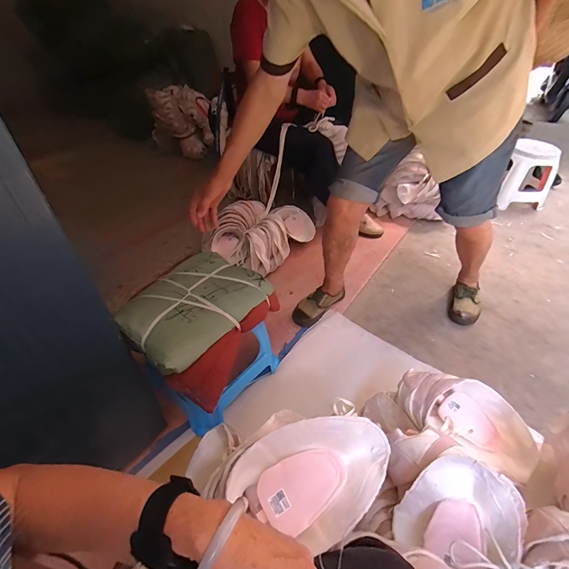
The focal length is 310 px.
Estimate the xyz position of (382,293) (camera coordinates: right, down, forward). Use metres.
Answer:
(0.395, 0.036, 1.270)

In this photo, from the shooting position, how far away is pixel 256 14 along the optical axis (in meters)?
1.30

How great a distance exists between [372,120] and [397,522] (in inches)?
34.32

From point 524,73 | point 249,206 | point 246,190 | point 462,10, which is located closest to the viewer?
point 462,10

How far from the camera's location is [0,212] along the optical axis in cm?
43.0

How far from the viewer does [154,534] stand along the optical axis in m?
0.25

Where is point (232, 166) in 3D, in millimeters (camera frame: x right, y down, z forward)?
(-134, -308, 816)

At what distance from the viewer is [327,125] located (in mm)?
1486

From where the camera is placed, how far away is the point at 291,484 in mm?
448

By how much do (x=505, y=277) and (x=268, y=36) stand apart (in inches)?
53.10

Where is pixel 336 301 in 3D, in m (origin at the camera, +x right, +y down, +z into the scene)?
(0.195, 0.065, 1.185)

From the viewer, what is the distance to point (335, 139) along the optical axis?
1446mm

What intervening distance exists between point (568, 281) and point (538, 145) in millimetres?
913

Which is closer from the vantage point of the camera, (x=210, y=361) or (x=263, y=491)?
(x=263, y=491)

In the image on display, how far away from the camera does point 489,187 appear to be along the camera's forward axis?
2.774ft

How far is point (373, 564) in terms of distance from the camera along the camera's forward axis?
32.7 cm

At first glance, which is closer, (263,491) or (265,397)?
(263,491)

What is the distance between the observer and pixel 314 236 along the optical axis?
4.923ft

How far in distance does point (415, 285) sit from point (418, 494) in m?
0.90

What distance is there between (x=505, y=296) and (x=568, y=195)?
132.8cm

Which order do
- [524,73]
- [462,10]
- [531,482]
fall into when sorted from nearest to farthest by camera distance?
[462,10], [531,482], [524,73]

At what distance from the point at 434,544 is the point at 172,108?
2544 mm
